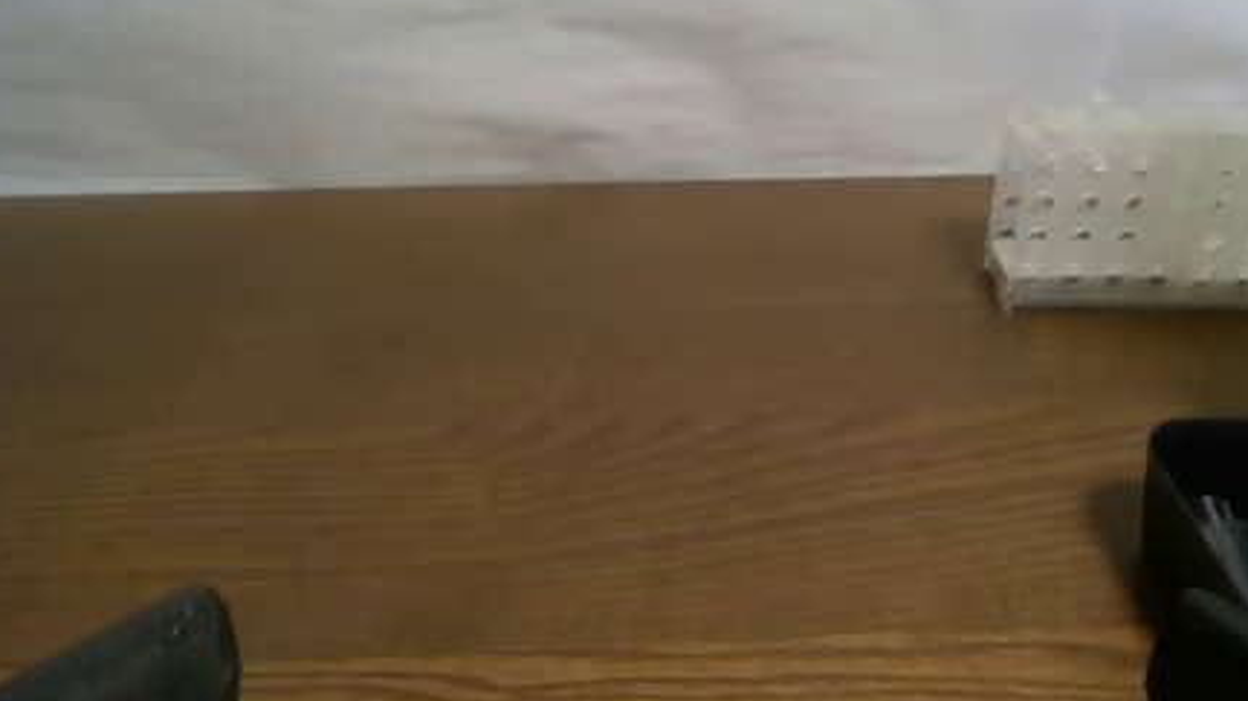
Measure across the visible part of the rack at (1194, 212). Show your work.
Physical span ~ 9.8 cm
Opposite edges: (1195, 306), (1198, 111)
Span in the image = sqrt((1198 - 1195)**2 + (306 - 111)**2) = 195 px
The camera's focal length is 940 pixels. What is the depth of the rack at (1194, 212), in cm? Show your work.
Distance = focal length * physical span / span in the image = 940 * 9.8 / 195 = 47.2 cm
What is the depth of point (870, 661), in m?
0.300
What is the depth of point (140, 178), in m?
0.631
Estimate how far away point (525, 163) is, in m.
0.633
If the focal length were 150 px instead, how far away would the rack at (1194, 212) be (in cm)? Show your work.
Distance = focal length * physical span / span in the image = 150 * 9.8 / 195 = 7.5 cm
